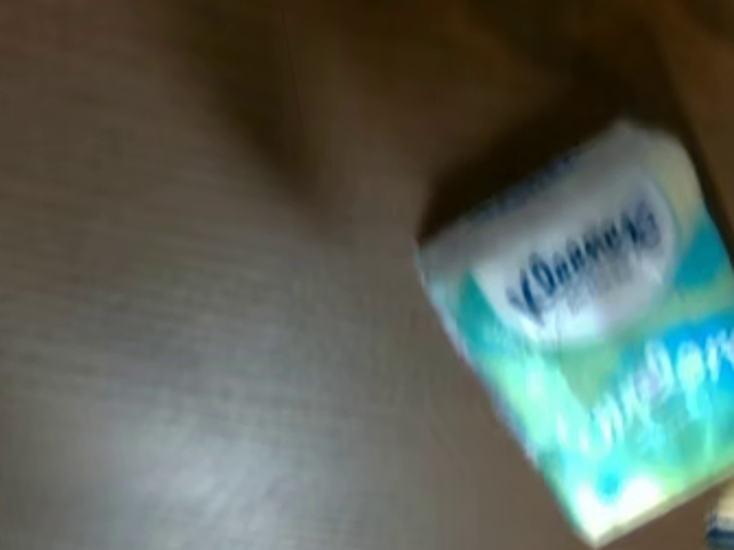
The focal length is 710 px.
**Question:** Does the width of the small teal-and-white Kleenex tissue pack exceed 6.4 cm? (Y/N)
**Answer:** N

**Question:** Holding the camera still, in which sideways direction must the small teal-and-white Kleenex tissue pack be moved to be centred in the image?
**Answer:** left

